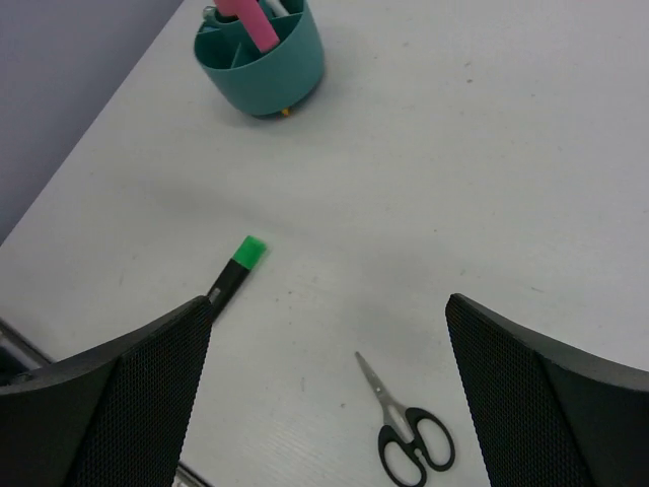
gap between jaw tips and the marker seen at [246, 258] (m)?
0.294 m.
